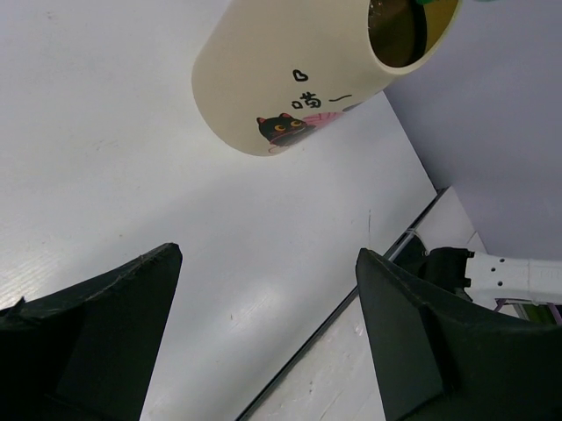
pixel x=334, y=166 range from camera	0.614 meters
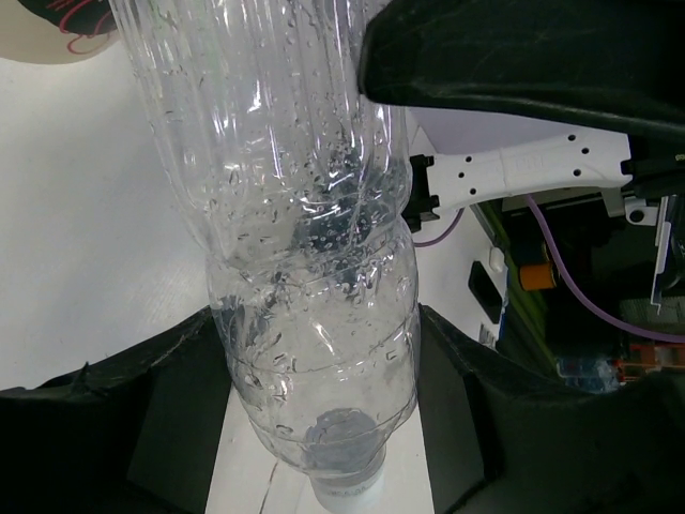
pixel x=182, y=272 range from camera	0.395 meters
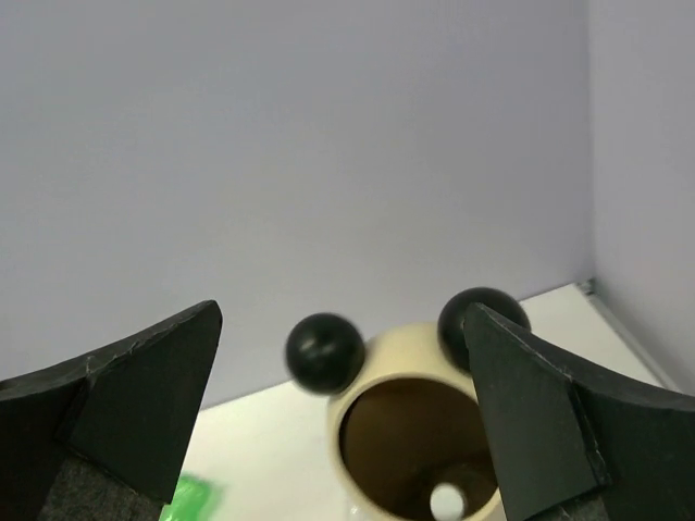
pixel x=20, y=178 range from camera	0.575 meters
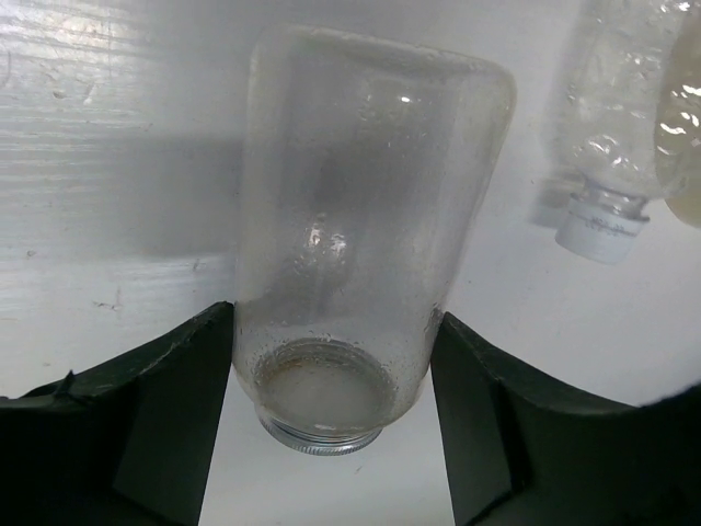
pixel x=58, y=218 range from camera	0.143 meters
